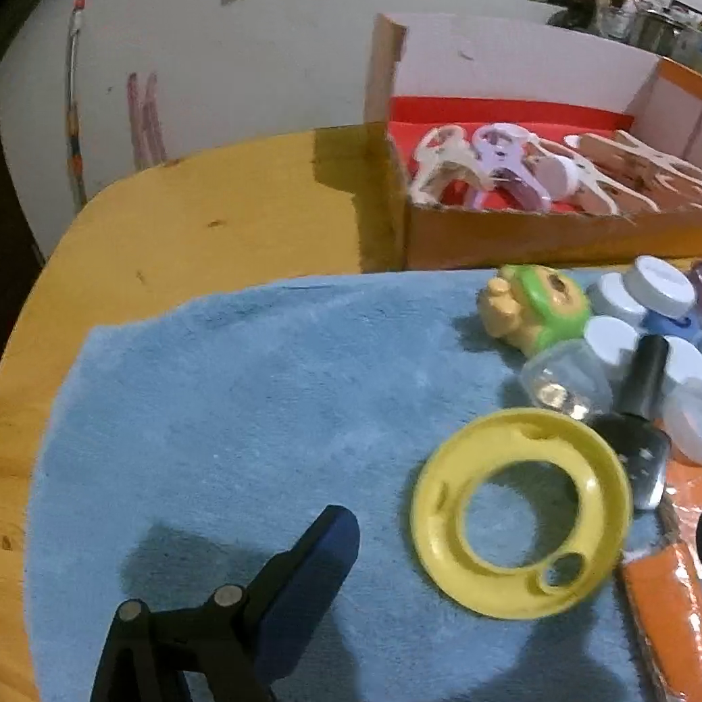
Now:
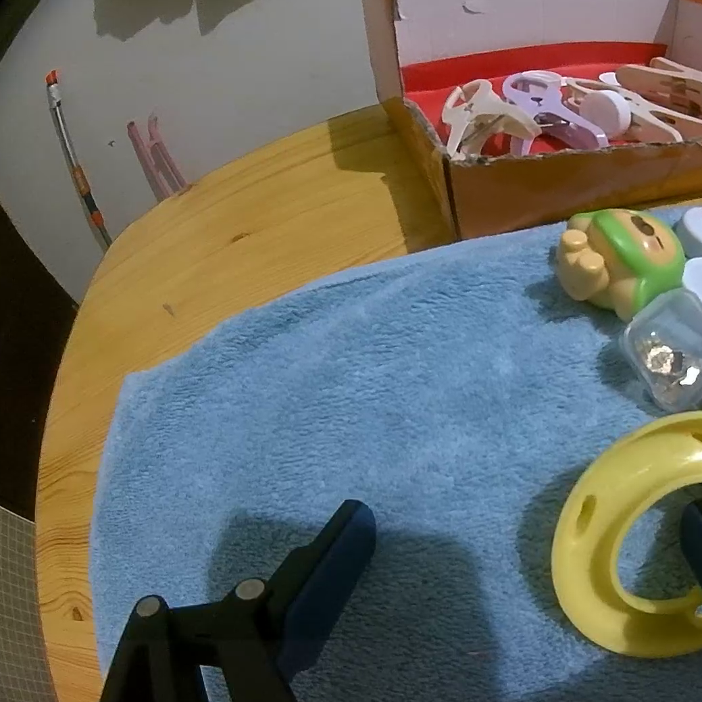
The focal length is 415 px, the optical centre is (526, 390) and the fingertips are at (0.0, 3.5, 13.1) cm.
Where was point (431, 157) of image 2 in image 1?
[396, 193]
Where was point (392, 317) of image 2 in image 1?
[335, 325]
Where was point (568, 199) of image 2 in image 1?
[506, 249]
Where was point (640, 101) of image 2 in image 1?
[591, 169]
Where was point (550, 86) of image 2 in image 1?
[515, 142]
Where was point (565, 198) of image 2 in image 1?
[503, 247]
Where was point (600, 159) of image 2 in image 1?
[537, 221]
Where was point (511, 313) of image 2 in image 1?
[435, 339]
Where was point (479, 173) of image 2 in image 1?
[432, 217]
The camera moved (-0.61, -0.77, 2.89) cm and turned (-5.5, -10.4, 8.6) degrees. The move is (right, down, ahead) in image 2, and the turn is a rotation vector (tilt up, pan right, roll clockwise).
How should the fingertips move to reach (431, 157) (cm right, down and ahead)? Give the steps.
Same point in image 1: (396, 193)
Lens distortion: too large to triangulate
Depth by eye ~ 15.1 cm
Right of the camera ~ -4.0 cm
Down from the camera ~ -9.8 cm
From the fingertips = (right, down, depth) - fingertips = (-4.0, -9.8, 15.1) - (0.0, 3.5, 13.1) = (-4.0, -13.3, 2.0) cm
Between the fingers? no
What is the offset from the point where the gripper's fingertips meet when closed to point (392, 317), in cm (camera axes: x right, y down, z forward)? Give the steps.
Same point in image 1: (335, 325)
Lens distortion: too large to triangulate
Depth by eye ~ 14.9 cm
Right of the camera ~ -5.1 cm
Down from the camera ~ -2.7 cm
From the fingertips = (right, down, depth) - fingertips = (-5.1, -2.7, 14.9) - (0.0, 3.5, 13.1) = (-5.1, -6.2, 1.8) cm
Between the fingers? no
